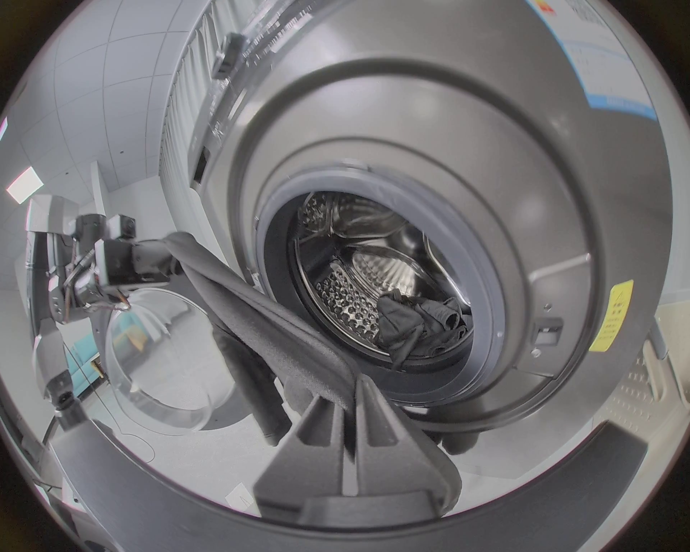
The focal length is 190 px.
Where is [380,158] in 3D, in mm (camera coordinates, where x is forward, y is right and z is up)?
(112, 23, 78)

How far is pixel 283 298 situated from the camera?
31.4 centimetres

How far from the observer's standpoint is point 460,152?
0.272 feet

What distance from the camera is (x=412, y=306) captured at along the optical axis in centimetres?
33.1

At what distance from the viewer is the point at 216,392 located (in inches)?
12.32

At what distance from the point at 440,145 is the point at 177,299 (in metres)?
0.41

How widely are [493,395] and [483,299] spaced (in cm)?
11.6

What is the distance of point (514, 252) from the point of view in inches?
3.53

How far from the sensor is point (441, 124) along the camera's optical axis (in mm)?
79

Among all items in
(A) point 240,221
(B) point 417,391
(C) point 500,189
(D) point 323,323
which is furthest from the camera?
(D) point 323,323

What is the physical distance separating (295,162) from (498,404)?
1.025 feet

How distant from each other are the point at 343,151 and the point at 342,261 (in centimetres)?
47.3

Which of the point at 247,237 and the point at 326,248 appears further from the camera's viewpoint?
the point at 326,248

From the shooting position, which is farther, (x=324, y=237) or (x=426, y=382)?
(x=324, y=237)

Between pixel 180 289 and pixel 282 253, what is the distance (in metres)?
0.20

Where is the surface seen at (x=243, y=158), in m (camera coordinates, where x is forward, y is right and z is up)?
(0.185, -0.123, 0.140)

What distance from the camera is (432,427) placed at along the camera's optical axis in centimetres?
21.2

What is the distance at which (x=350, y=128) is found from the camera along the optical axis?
0.11 metres

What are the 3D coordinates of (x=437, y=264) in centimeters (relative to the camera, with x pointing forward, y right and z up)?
(40.4, 21.0, 2.5)

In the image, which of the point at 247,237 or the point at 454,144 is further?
the point at 247,237

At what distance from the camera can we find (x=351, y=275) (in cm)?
58.7

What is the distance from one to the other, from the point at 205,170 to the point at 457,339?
500mm

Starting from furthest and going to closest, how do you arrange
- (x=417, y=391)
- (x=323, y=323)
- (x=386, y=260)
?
(x=386, y=260) > (x=323, y=323) > (x=417, y=391)
